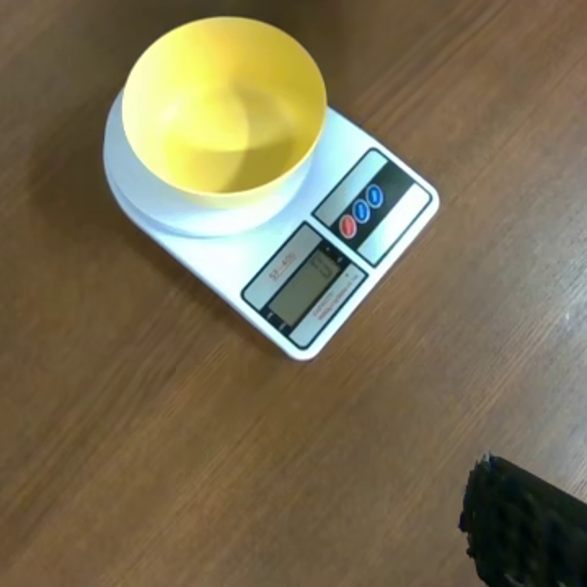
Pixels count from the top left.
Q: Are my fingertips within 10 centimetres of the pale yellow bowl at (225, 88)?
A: No.
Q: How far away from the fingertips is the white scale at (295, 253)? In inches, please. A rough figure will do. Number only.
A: 10
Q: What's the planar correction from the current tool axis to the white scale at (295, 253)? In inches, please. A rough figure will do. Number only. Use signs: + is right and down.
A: [2, 2]
